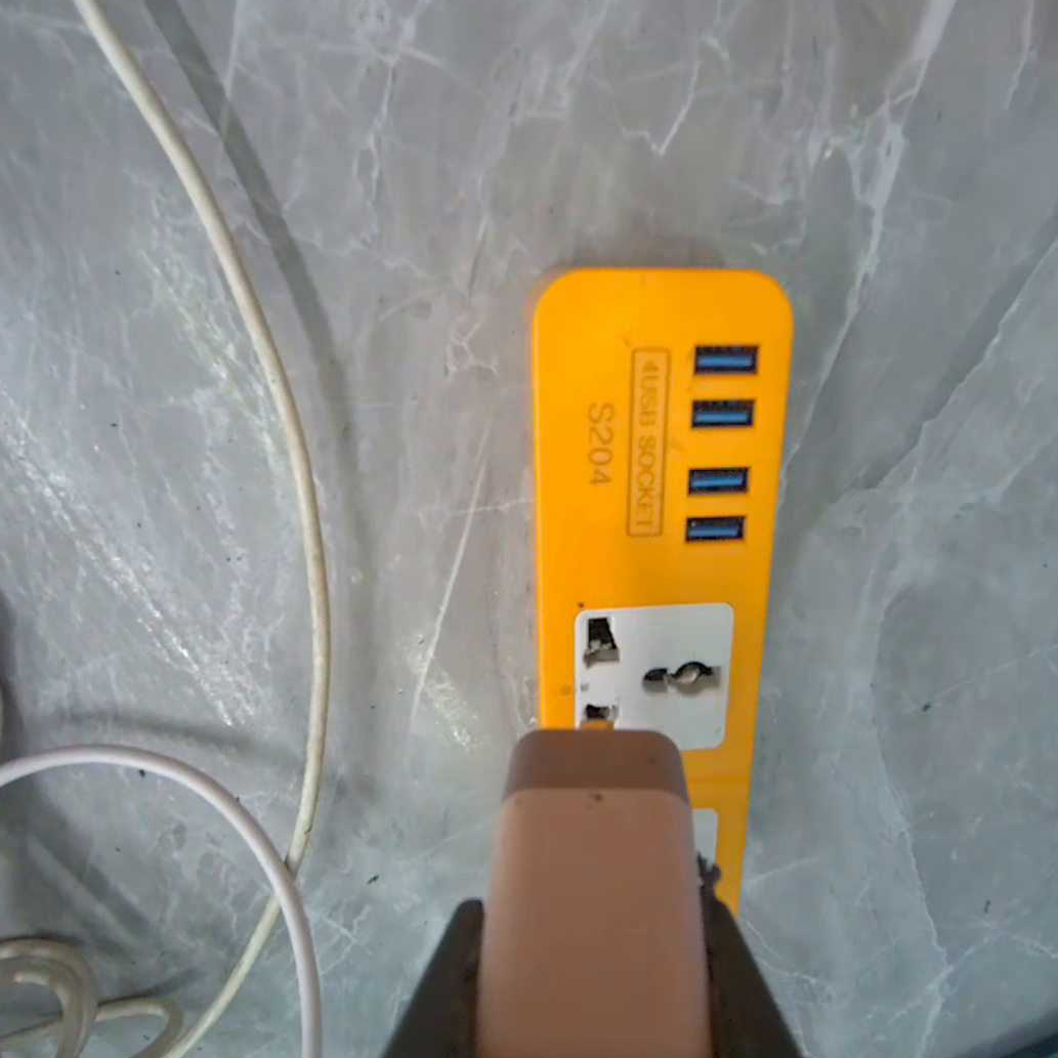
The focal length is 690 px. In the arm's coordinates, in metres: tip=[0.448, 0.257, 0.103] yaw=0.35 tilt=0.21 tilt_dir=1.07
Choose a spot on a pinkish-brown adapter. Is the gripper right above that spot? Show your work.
Pinkish-brown adapter: pixel (590, 881)
Spot straight below the gripper: (598, 938)
Error right in the picture ≈ -0.002 m
Error up in the picture ≈ 0.015 m
Picture right, in the arm's axes = (cos(yaw), sin(yaw)) = (cos(0.35), sin(0.35)) = (0.939, 0.343)
Picture up, in the arm's axes = (-sin(yaw), cos(yaw)) = (-0.343, 0.939)
Move = error right × picture right + error up × picture up = -0.002 × (0.939, 0.343) + 0.015 × (-0.343, 0.939) = (-0.007, 0.013) m
Target = tip + move = (0.448, 0.257) + (-0.007, 0.013) = (0.441, 0.270) m
Length of the move = √((-0.007)² + 0.013²) = 0.015 m
Lined up (within 0.02 m)? 0.015 < 0.02, so yes
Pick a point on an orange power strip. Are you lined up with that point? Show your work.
Orange power strip: pixel (621, 424)
Spot straight below the gripper: (598, 938)
Error right in the picture ≈ 0.012 m
Error up in the picture ≈ 0.057 m
Picture right, in the arm's axes = (cos(yaw), sin(yaw)) = (cos(0.35), sin(0.35)) = (0.939, 0.343)
Picture up, in the arm's axes = (-sin(yaw), cos(yaw)) = (-0.343, 0.939)
Move = error right × picture right + error up × picture up = 0.012 × (0.939, 0.343) + 0.057 × (-0.343, 0.939) = (-0.008, 0.058) m
Target = tip + move = (0.448, 0.257) + (-0.008, 0.058) = (0.440, 0.315) m
Length of the move = √((-0.008)² + 0.058²) = 0.059 m
Lined up (within 0.02 m)? 0.059 ≥ 0.02, so no
